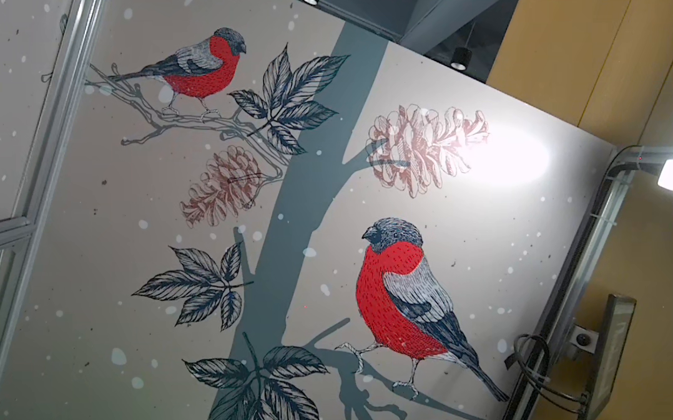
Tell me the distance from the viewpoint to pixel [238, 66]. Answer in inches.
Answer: about 29.2 in
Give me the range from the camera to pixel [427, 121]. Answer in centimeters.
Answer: about 79.5 cm
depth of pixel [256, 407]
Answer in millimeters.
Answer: about 841 mm
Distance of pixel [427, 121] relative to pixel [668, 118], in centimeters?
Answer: about 54.7 cm
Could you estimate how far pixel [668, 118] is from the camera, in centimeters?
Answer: about 93.4 cm
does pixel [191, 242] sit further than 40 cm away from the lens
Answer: yes
